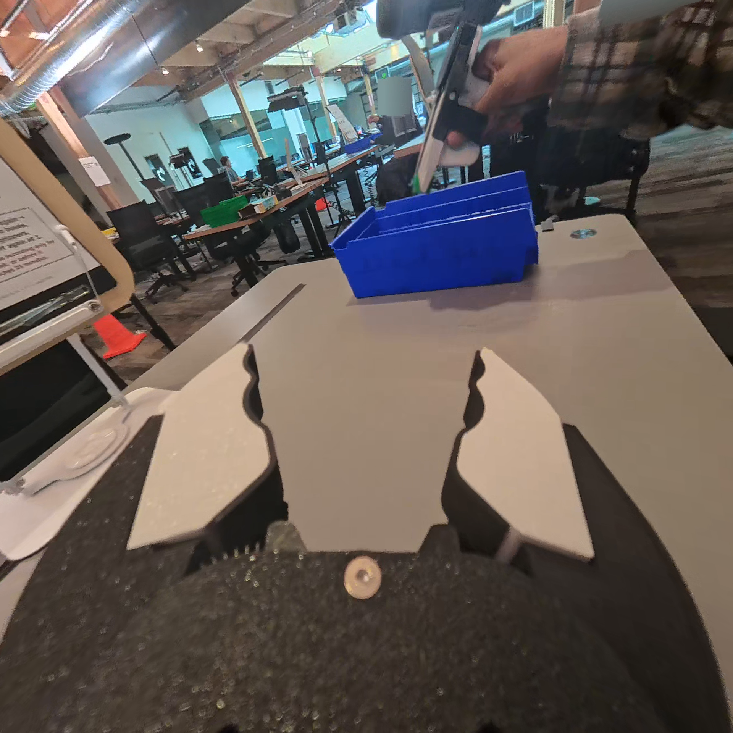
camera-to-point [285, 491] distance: 27.2 centimetres.
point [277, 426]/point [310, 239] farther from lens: Point [310, 239].
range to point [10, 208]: 31.3 centimetres.
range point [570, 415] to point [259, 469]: 26.5 centimetres.
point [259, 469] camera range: 7.1 centimetres.
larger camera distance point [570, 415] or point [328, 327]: Point [328, 327].
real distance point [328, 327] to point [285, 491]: 28.0 centimetres.
